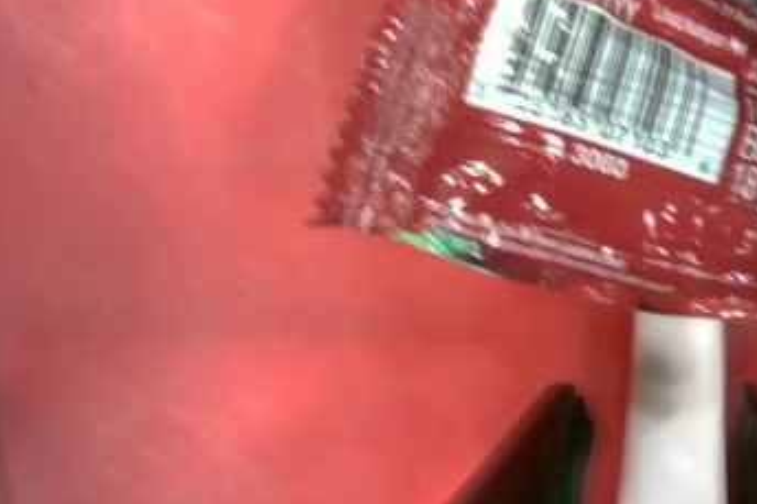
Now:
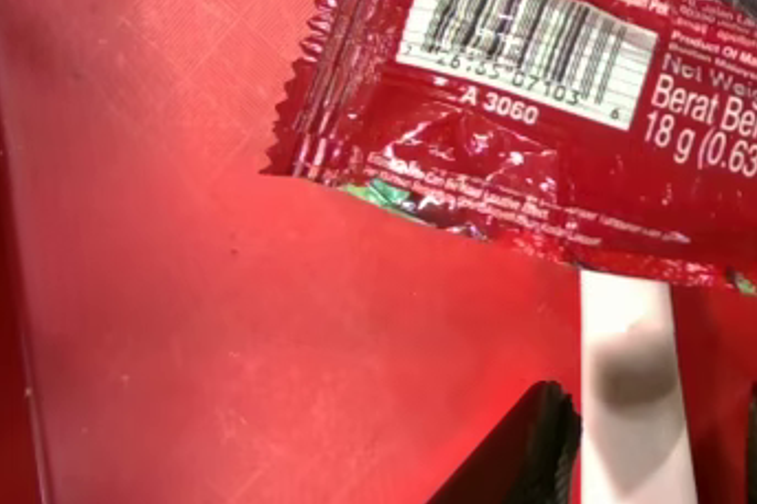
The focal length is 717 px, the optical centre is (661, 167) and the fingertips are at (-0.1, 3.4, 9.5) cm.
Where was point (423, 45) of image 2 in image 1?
[499, 87]
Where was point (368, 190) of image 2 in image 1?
[427, 239]
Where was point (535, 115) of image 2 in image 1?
[624, 168]
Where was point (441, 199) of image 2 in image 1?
[511, 249]
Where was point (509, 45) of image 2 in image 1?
[595, 91]
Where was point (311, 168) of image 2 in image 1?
[364, 216]
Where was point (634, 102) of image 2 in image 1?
[723, 154]
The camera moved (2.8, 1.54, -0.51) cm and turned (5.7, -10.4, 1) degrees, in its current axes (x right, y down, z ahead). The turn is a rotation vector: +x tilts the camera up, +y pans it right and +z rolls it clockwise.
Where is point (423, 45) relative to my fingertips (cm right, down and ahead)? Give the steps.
Same point in image 1: (499, 87)
Lens distortion: small
Corrected for the turn = (499, 87) rotated by (-5.7, 10.4, -1) degrees = (632, 162)
Shift in x = 632 − 423 = 209 px
Pixels from centre = 632 − 661 = -29 px
Depth = (focal length × move right − pixels from centre × move ahead) ÷ shift = (717 × 2.8 − (-29) × (-0.51)) ÷ 209 = (2007.6 − 14.79) ÷ 209 = 1992.81 ÷ 209 = 9.5 cm
Right of the camera = (x − centre x) × depth ÷ focal length = (423 − 661) × 9.5 ÷ 717 = -3.2 cm
Down from the camera = (y − centre y) × depth ÷ focal length = (45 − 167) × 9.5 ÷ 717 = -1.6 cm
Offset = (right, down, depth) − fingertips = (-3.2, -1.6, 9.5) − (-0.1, 3.4, 9.5) = (-3.1, -5.0, 0.0) cm
Between the fingers? no
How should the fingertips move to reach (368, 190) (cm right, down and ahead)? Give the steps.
Same point in image 1: (427, 239)
Lens distortion: small
Corrected for the turn = (427, 239) rotated by (-5.7, 10.4, -1) degrees = (564, 311)
Shift in x = 564 − 368 = 196 px
Pixels from centre = 564 − 661 = -97 px
Depth = (focal length × move right − pixels from centre × move ahead) ÷ shift = (717 × 2.8 − (-97) × (-0.51)) ÷ 196 = (2007.6 − 49.47) ÷ 196 = 1958.13 ÷ 196 = 10.0 cm
Right of the camera = (x − centre x) × depth ÷ focal length = (368 − 661) × 10.0 ÷ 717 = -4.1 cm
Down from the camera = (y − centre y) × depth ÷ focal length = (190 − 167) × 10.0 ÷ 717 = 0.3 cm
Offset = (right, down, depth) − fingertips = (-4.1, 0.3, 10.0) − (-0.1, 3.4, 9.5) = (-4.0, -3.1, 0.5) cm
Between the fingers? no
